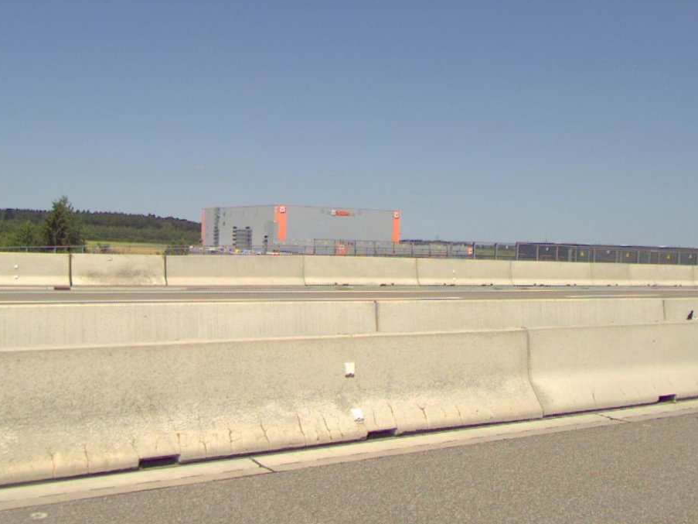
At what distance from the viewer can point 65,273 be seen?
25049 millimetres

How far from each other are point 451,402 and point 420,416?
0.44m

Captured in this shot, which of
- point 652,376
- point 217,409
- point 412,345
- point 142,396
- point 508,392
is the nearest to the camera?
point 142,396

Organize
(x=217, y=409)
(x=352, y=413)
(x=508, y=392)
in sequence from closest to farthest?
(x=217, y=409) < (x=352, y=413) < (x=508, y=392)

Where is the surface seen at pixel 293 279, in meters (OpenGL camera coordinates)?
(-2.29, -0.68, -30.49)

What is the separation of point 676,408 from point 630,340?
2.70ft

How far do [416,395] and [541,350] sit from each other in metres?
1.77

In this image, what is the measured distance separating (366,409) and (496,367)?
5.63ft

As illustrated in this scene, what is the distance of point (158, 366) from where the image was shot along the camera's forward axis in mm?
5285

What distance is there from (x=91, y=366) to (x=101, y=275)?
72.1 ft

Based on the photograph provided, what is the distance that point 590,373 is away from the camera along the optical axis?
8342mm

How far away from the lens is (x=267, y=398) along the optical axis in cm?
588

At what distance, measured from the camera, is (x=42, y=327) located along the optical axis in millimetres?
7027

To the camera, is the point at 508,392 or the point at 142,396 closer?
the point at 142,396

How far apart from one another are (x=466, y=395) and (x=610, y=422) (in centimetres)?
135

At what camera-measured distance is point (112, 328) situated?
7.49m

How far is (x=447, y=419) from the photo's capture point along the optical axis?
6.80 meters

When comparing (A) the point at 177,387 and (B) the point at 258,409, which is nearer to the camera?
(A) the point at 177,387

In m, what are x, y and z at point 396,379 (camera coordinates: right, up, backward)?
(0.39, -0.97, -6.71)

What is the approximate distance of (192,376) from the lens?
547cm

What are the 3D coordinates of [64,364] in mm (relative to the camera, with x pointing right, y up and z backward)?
(-1907, -665, -4889)

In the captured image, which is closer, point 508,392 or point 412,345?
point 412,345

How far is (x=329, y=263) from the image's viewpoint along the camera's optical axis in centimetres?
3173
